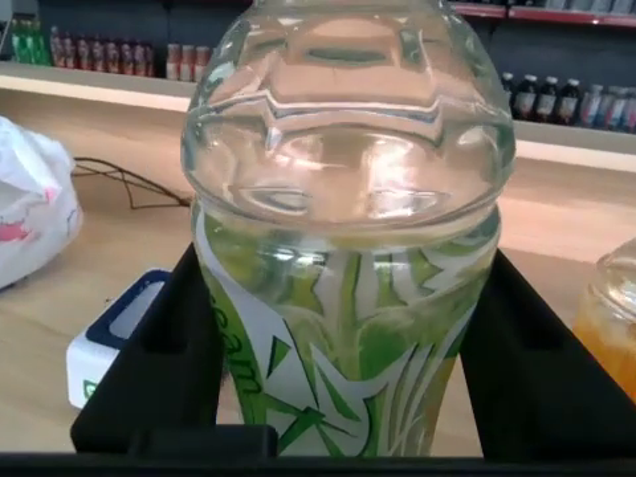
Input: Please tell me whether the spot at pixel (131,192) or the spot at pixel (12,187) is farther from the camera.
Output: Between the spot at pixel (131,192) and the spot at pixel (12,187), the one lying at greater depth is the spot at pixel (131,192).
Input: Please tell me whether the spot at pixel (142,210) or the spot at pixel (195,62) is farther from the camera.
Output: Between the spot at pixel (142,210) and the spot at pixel (195,62), the one lying at greater depth is the spot at pixel (195,62).
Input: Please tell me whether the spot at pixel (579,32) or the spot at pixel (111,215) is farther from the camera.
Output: Between the spot at pixel (579,32) and the spot at pixel (111,215), the one lying at greater depth is the spot at pixel (579,32).
